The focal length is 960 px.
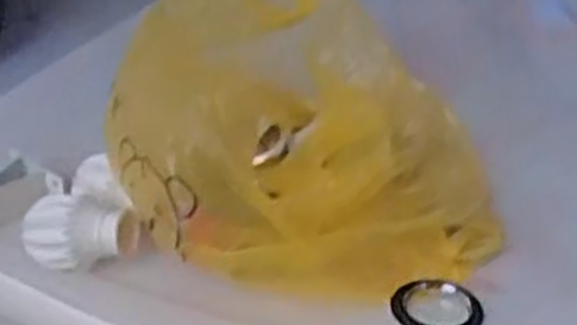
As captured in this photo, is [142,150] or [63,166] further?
[63,166]

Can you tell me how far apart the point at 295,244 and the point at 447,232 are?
0.405 ft

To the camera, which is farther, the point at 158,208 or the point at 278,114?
the point at 278,114

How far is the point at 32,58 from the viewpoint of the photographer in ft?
7.004

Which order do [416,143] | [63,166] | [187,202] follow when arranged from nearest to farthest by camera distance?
[187,202] < [416,143] < [63,166]

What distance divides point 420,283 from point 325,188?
97 millimetres

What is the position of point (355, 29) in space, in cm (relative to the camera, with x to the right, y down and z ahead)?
(6.2, -12.5, 89.7)

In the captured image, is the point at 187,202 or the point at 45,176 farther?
the point at 45,176

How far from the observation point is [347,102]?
33.59 inches

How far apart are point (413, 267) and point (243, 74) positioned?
216 millimetres

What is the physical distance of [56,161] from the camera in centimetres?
125.7

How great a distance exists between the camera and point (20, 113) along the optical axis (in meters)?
1.114

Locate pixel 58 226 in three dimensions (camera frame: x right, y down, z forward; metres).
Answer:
(-0.169, 0.047, 0.697)

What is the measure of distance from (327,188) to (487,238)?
0.130m

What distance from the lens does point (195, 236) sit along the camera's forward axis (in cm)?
65.5

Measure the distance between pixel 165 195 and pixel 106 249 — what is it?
8.1 cm

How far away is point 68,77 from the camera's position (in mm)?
1113

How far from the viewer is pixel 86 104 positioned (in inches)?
46.92

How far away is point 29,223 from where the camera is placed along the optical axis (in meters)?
0.711

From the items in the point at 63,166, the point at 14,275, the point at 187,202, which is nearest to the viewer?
the point at 187,202

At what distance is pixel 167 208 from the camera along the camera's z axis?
2.170ft

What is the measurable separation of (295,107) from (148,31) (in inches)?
6.48

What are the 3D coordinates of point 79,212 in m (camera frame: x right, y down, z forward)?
(-0.156, 0.037, 0.706)
